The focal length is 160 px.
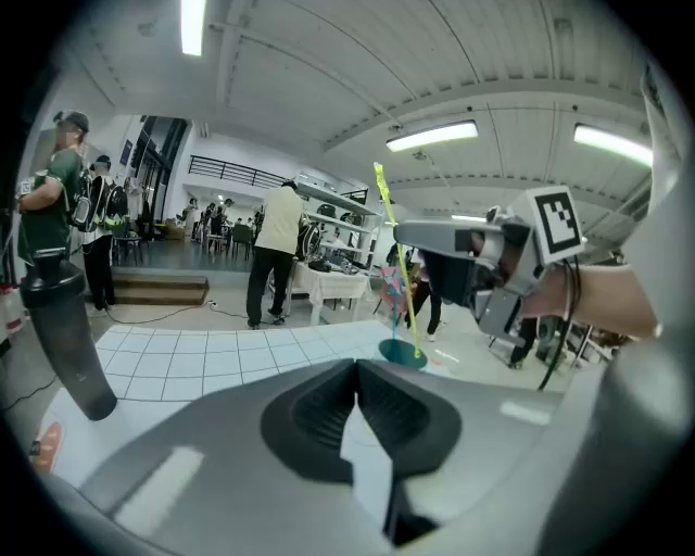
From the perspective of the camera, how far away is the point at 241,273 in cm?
251.1

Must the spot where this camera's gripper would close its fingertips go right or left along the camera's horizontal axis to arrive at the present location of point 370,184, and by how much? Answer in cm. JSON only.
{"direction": "right", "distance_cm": 43.2}

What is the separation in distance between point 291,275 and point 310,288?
509 millimetres

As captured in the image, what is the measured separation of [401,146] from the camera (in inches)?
69.59

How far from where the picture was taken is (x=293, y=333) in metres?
0.41

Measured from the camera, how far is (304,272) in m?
1.54

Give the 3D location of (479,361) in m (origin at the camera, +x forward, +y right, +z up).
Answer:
(1.879, 1.843, -1.210)

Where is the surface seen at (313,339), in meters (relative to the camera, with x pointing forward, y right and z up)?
(0.410, -0.103, -0.162)

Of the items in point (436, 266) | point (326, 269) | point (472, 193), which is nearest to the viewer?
point (436, 266)

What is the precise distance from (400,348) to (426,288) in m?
2.38

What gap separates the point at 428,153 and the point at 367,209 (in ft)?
4.82

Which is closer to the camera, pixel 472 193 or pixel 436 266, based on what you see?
pixel 436 266

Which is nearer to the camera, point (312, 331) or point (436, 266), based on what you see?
point (436, 266)

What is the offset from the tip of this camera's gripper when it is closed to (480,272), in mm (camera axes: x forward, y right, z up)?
(42, 131, 60)

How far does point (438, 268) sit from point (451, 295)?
1.63 inches

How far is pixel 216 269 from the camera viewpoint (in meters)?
2.32

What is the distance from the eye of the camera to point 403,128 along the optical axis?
174.1 centimetres

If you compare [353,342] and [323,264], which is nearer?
[353,342]

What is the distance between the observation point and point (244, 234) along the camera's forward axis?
3.22 metres

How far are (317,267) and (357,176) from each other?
9.499 ft

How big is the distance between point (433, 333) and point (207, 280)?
3.71m

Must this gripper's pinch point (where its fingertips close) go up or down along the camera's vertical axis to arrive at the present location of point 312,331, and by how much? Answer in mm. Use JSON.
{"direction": "down", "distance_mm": 99}

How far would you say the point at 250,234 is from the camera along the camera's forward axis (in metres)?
3.29

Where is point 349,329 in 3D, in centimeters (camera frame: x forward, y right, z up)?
(50.3, -1.1, -16.3)

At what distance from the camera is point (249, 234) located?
10.739ft

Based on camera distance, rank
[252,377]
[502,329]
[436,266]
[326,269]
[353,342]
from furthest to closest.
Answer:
1. [326,269]
2. [353,342]
3. [252,377]
4. [436,266]
5. [502,329]

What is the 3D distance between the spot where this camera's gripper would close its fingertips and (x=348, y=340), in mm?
355
